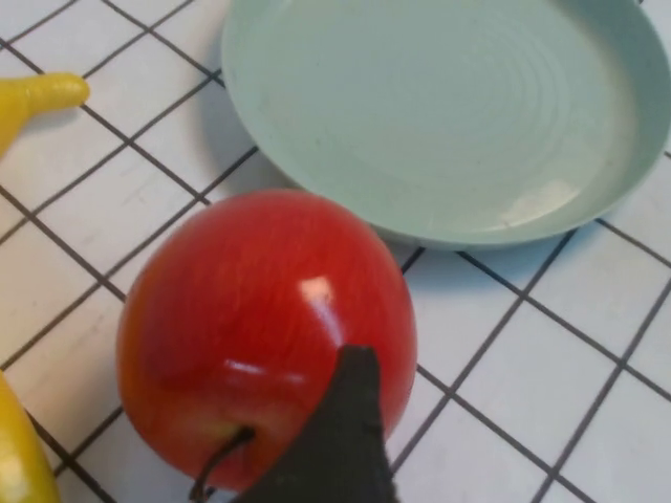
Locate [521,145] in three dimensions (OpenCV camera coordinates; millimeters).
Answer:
(74, -45, 248)

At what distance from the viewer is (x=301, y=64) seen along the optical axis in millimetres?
264

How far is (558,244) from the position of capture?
0.23 m

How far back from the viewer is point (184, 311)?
137mm

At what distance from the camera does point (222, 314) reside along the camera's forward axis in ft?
0.44

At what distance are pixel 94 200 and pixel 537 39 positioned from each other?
195 mm

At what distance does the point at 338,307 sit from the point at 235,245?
2.7 cm

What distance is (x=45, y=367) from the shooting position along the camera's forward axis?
20.8 centimetres

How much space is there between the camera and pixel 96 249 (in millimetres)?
229

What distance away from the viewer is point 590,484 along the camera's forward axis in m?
0.19

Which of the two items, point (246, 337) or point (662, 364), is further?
point (662, 364)

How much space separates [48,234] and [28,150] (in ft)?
0.13

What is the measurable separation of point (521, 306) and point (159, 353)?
0.431ft

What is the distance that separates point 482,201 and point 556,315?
0.05 m

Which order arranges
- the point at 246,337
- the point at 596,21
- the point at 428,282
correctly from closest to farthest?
the point at 246,337, the point at 428,282, the point at 596,21

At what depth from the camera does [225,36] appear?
25.8 cm

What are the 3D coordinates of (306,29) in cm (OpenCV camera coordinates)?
(-1.1, -9.9, 27.4)

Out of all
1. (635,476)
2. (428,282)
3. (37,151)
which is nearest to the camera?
(635,476)

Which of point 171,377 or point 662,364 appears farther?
point 662,364

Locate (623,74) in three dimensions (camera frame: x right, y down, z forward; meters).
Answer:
(0.122, -0.077, 0.266)

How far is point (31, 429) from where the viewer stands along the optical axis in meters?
0.18

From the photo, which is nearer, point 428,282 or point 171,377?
point 171,377
